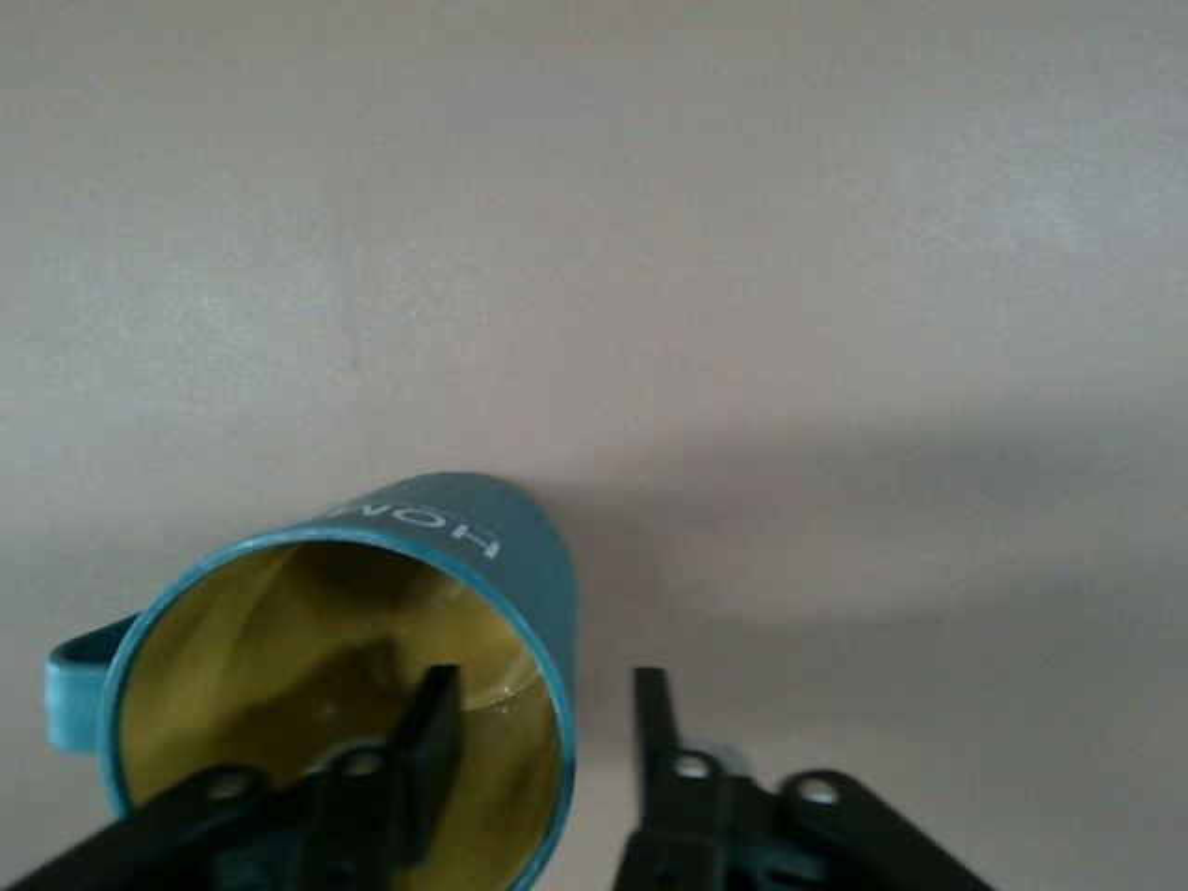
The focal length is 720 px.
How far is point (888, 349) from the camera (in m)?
0.208
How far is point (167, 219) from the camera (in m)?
0.209
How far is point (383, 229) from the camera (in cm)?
20.8
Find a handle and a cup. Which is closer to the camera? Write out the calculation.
Handle: at (77, 667), depth ≈ 14.0 cm
Cup: at (286, 650), depth ≈ 18.2 cm
Compare the depths: 14.0 < 18.2
Closer to the camera: handle
